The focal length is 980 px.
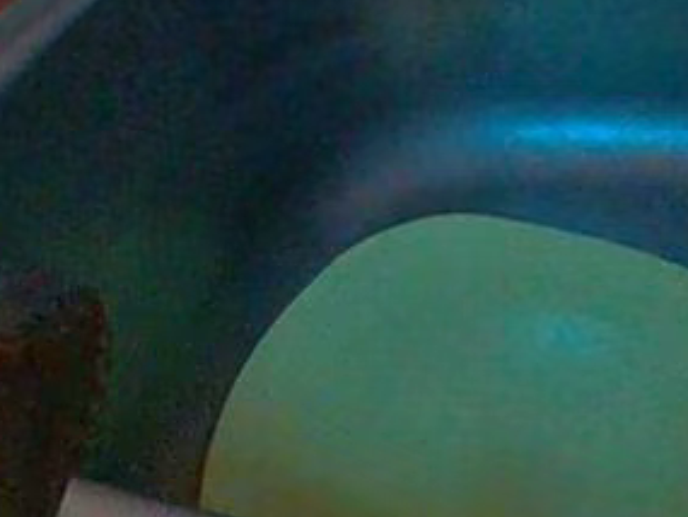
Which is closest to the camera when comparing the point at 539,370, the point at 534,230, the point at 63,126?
the point at 63,126

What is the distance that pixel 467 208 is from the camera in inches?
16.82

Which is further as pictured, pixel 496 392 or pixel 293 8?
pixel 293 8

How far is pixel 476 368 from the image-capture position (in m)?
0.356

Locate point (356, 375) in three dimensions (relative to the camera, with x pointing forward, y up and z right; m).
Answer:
(0.364, -0.043, 0.005)

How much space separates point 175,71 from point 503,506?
190 millimetres

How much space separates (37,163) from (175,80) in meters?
0.077

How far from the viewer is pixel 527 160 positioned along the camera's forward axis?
43.6cm

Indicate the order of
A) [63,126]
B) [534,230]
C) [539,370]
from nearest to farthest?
[63,126] < [539,370] < [534,230]

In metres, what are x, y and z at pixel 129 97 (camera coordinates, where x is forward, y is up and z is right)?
(0.332, 0.056, -0.074)

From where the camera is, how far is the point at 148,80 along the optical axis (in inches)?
13.42

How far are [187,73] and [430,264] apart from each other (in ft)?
0.410

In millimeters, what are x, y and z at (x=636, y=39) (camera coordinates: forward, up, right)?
(410, 94, 125)

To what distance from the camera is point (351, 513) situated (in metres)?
0.321

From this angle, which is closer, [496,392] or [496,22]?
[496,392]

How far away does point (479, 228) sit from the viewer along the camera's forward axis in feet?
1.348

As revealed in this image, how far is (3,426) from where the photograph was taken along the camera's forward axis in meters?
0.078

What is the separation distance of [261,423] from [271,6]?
16.6 centimetres

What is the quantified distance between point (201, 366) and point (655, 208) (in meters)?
0.199

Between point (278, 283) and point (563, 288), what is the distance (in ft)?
0.375

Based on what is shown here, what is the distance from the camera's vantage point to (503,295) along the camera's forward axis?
0.380m

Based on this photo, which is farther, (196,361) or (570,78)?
(570,78)

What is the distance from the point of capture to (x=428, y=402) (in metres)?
0.348
